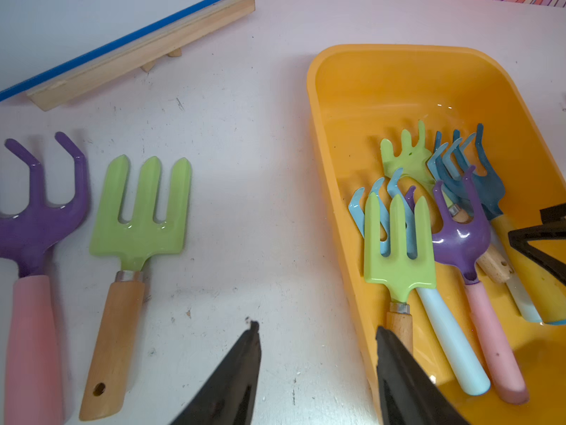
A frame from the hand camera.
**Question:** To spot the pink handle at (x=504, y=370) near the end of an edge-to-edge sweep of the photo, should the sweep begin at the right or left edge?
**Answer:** left

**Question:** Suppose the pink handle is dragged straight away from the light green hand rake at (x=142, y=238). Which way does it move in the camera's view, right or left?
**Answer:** right

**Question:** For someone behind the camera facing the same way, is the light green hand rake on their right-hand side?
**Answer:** no

